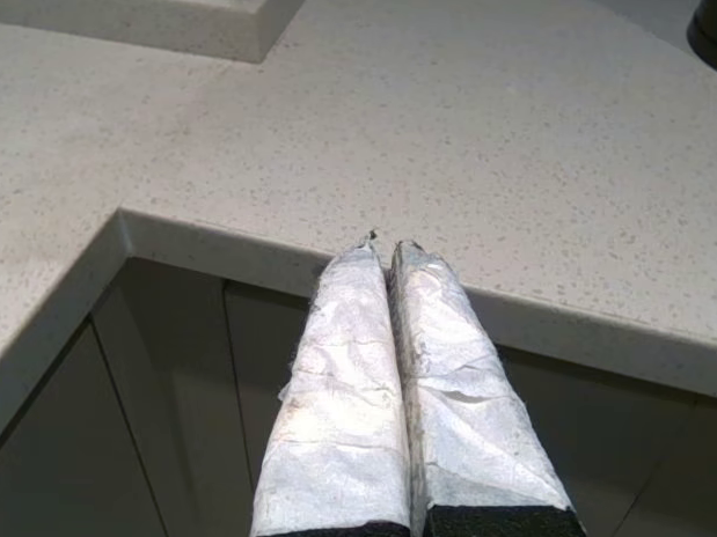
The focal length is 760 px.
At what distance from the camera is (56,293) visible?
1.295ft

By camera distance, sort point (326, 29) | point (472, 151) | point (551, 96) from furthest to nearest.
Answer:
point (326, 29), point (551, 96), point (472, 151)

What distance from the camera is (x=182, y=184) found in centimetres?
45.3

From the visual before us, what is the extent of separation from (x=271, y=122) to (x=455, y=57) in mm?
155

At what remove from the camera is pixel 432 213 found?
1.447ft

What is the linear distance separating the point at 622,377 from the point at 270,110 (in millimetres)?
280

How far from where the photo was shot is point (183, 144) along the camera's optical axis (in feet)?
1.587

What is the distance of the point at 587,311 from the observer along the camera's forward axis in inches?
15.34

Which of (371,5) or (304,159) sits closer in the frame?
(304,159)

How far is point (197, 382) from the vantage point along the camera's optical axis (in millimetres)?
582

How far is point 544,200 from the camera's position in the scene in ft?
1.480

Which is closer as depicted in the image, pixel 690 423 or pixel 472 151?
pixel 690 423

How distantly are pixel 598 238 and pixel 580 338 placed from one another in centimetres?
6.3

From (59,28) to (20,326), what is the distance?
11.97 inches

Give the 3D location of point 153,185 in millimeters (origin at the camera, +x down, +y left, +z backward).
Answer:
(-50, 125, -452)

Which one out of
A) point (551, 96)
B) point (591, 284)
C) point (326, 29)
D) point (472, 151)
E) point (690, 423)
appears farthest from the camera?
point (326, 29)

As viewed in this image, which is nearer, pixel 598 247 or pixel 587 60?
pixel 598 247

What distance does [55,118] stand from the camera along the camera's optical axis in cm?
50.0

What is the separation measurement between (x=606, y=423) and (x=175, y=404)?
0.342m

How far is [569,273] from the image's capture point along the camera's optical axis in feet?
1.339

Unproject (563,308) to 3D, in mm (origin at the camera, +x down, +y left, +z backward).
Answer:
(21, -103, -391)

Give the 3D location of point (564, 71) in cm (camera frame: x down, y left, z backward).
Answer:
(-14.1, -14.6, -55.7)

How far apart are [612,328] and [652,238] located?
7.1cm
